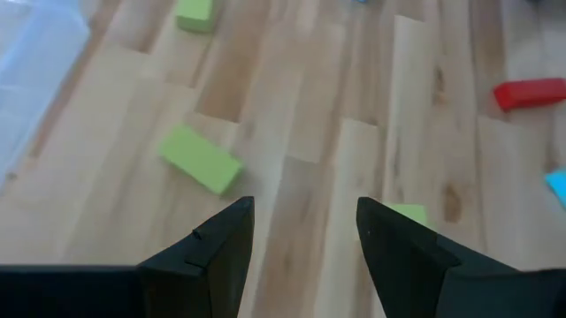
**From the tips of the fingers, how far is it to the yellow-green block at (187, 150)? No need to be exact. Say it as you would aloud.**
Thirteen centimetres.

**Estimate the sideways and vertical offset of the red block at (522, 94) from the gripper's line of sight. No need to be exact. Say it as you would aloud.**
Right by twenty-two centimetres / up by two centimetres.

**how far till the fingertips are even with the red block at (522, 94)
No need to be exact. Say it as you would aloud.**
Nineteen centimetres.

